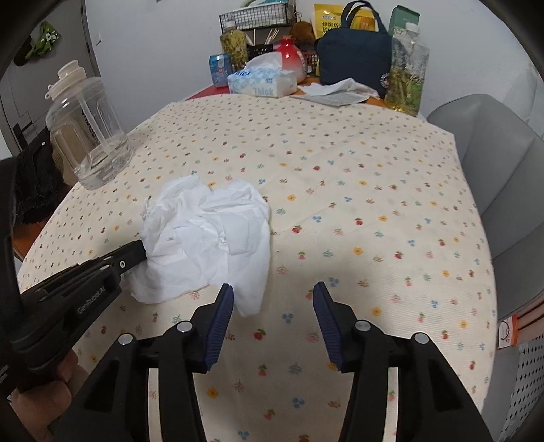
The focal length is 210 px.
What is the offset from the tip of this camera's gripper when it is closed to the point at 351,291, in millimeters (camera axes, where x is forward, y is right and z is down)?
(8, 55, 5)

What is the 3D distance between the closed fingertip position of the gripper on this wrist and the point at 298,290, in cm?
2.1

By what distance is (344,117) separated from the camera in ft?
1.002

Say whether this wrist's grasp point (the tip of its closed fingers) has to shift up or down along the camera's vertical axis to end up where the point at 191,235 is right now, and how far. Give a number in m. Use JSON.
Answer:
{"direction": "up", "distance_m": 0.035}

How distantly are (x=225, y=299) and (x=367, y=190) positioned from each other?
0.172 m

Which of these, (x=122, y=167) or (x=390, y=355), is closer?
(x=390, y=355)

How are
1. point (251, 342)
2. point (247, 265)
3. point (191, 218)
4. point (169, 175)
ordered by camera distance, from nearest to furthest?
point (251, 342) → point (247, 265) → point (191, 218) → point (169, 175)

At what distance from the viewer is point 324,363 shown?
0.110 m

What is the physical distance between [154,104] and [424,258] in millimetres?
1410

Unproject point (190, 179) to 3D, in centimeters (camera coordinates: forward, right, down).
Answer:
(19.3, -8.1, -5.3)

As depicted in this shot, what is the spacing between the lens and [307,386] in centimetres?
10.2

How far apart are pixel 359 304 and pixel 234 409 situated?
0.110 meters

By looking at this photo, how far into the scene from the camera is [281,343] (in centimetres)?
12.1

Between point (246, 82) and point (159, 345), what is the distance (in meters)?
0.479

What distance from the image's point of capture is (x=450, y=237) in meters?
0.153

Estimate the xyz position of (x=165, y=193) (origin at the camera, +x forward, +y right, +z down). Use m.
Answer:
(0.183, -0.104, -0.039)

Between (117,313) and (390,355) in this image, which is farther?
(117,313)

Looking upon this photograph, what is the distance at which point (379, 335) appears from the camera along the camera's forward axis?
65mm

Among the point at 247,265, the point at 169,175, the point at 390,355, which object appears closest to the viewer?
the point at 390,355

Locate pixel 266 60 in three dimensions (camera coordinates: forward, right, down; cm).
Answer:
(34.3, -1.2, -37.9)

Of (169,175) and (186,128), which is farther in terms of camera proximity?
(186,128)

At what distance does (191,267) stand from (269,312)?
0.223 ft

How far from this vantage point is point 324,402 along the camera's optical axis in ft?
0.308

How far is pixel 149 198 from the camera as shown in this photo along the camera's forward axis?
21.5cm

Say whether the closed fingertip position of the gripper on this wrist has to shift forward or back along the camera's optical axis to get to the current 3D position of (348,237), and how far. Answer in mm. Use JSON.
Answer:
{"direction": "forward", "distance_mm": 35}

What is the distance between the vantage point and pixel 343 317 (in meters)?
0.081

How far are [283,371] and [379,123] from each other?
15.06 inches
